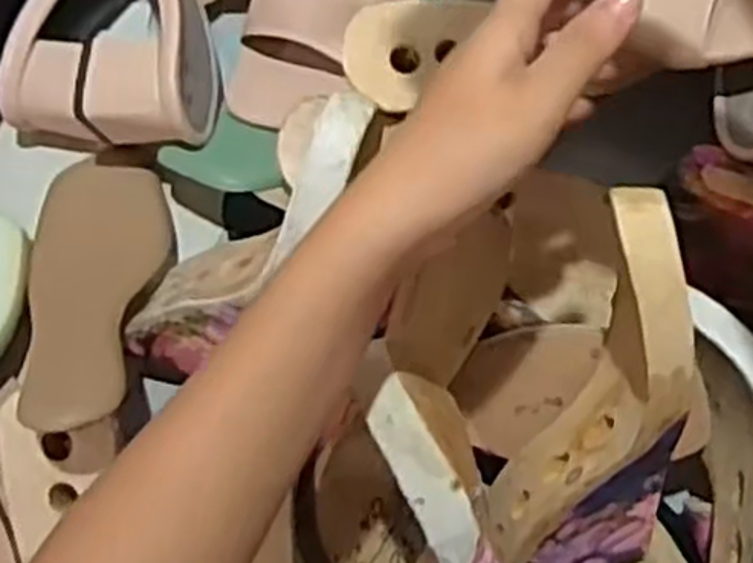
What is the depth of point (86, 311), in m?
0.553
